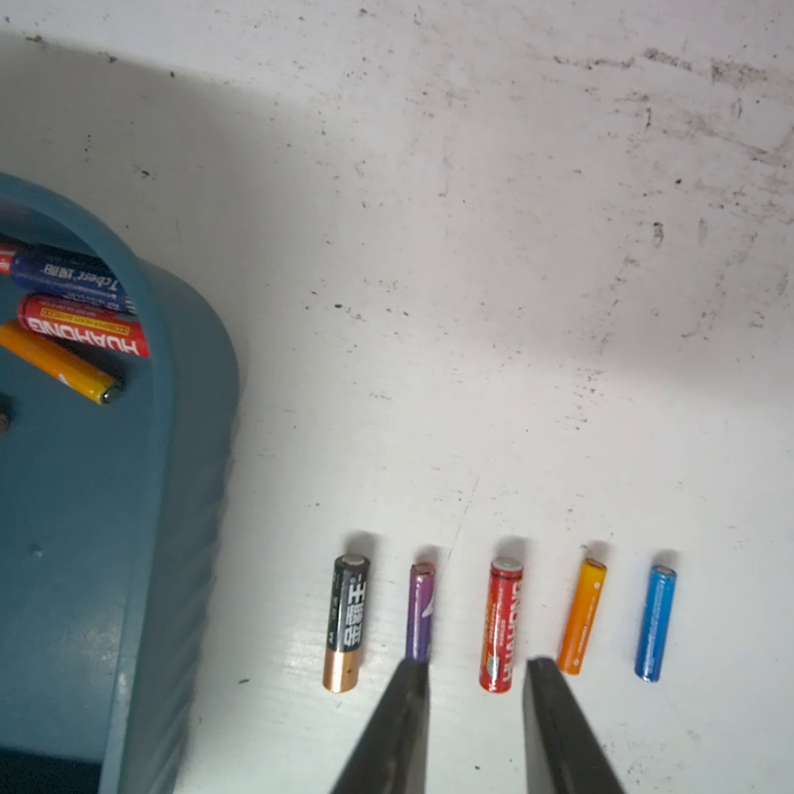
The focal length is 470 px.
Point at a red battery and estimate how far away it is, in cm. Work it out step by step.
Location: (500, 624)
Edge pixels: (493, 693), (508, 557)
Apparent size = sqrt((508 - 493)^2 + (693 - 557)^2) = 137 px
Actual size ≈ 5.1 cm
Depth = focal length * actual size / apparent size = 470 * 5.1 / 137 = 17.5 cm
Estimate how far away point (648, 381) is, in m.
0.189
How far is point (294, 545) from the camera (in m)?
0.189
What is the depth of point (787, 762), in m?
0.205
